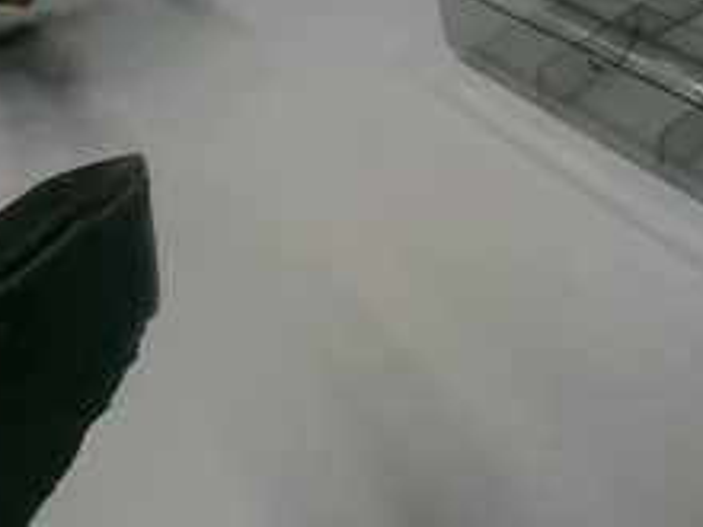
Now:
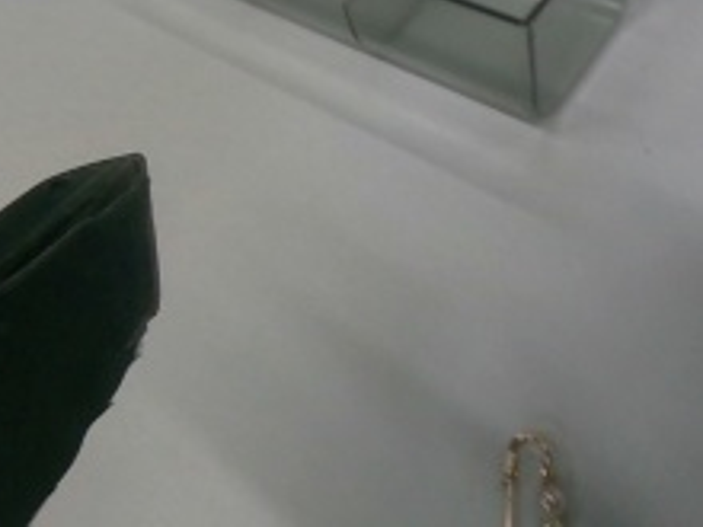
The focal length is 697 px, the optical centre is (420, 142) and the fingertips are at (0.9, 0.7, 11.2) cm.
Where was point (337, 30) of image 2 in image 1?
[636, 150]
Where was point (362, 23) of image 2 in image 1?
[670, 149]
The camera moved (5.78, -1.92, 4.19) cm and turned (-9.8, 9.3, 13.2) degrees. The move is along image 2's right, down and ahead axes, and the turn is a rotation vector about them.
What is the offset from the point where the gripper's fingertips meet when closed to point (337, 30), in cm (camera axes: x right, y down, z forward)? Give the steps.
In image 1: (636, 150)
Lens distortion: small
With the camera's turn undone = (636, 150) rotated by (9.8, -9.3, -13.2) degrees = (503, -4)
Disparity in x = 503 - 337 = 166 px
Pixels from centre = 503 - 420 = 83 px
Depth = (focal length * move right - pixels from centre * move ahead) / disparity = (697 * 5.78 - 83 * 4.19) / 166 = (4028.66 - 347.77) / 166 = 3680.89 / 166 = 22.2 cm
Right of the camera = (x - centre x) * depth / focal length = (337 - 420) * 22.2 / 697 = -2.6 cm
Down from the camera = (y - centre y) * depth / focal length = (30 - 142) * 22.2 / 697 = -3.6 cm
Offset = (right, down, depth) - fingertips = (-2.6, -3.6, 22.2) - (0.9, 0.7, 11.2) = (-3.5, -4.3, 11.0) cm
If I closed now, would that point be between the fingertips? no
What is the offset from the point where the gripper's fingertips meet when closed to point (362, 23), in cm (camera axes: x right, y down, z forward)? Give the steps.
In image 1: (670, 149)
Lens distortion: small
With the camera's turn undone = (670, 149) rotated by (9.8, -9.3, -13.2) degrees = (534, -12)
Disparity in x = 534 - 362 = 172 px
Pixels from centre = 534 - 420 = 114 px
Depth = (focal length * move right - pixels from centre * move ahead) / disparity = (697 * 5.78 - 114 * 4.19) / 172 = (4028.66 - 477.66) / 172 = 3551 / 172 = 20.6 cm
Right of the camera = (x - centre x) * depth / focal length = (362 - 420) * 20.6 / 697 = -1.7 cm
Down from the camera = (y - centre y) * depth / focal length = (23 - 142) * 20.6 / 697 = -3.5 cm
Offset = (right, down, depth) - fingertips = (-1.7, -3.5, 20.6) - (0.9, 0.7, 11.2) = (-2.6, -4.2, 9.4) cm
If I closed now, would that point be between the fingertips? no
